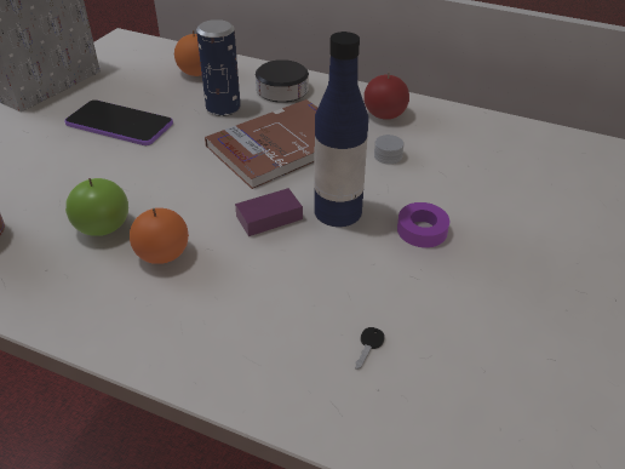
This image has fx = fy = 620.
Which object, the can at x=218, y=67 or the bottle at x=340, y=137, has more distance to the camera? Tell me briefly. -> The farther one is the can.
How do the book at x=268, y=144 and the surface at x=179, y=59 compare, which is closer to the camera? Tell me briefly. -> That would be the book at x=268, y=144.
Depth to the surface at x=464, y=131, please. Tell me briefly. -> 90.5 cm.
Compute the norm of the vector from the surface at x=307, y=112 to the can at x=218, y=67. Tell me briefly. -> The distance is about 14.3 cm.
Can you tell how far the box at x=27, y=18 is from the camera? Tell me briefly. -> 88.2 cm from the camera.
